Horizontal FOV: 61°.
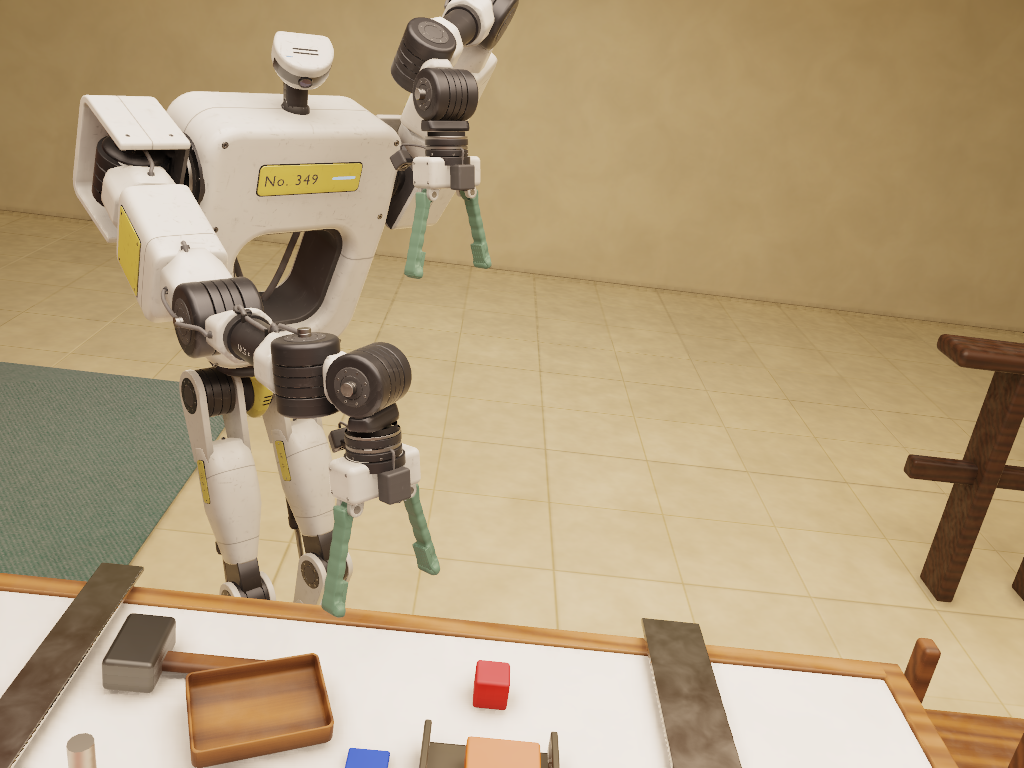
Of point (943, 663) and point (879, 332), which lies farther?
point (879, 332)

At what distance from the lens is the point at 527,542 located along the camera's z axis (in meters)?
3.135

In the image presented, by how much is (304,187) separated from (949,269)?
19.595 feet

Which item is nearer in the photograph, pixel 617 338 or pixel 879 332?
pixel 617 338

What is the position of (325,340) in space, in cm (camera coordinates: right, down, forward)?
(-20.7, -4.8, 97.4)

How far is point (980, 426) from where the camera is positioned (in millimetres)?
2957

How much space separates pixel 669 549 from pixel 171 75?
471.1cm

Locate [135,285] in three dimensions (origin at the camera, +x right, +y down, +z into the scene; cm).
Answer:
(-56.0, -14.7, 130.4)

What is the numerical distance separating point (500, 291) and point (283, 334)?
489.9 centimetres

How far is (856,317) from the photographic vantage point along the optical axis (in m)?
6.368

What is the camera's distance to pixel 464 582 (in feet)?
9.426

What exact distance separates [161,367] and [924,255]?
5183 millimetres

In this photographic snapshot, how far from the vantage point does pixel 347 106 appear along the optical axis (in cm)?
165.4

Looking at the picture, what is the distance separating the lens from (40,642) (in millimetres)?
1286

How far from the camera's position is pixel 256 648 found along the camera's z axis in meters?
1.330

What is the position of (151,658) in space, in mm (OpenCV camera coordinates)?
(-498, 379, 1211)

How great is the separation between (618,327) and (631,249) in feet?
3.391

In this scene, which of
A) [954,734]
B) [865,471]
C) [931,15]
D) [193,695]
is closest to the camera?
[193,695]

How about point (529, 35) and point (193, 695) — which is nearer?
point (193, 695)

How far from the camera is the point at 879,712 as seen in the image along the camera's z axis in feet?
4.488

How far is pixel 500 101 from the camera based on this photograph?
19.373 ft

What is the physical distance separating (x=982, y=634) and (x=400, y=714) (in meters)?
2.479

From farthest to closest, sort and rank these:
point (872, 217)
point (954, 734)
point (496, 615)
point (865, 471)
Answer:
point (872, 217) → point (865, 471) → point (496, 615) → point (954, 734)
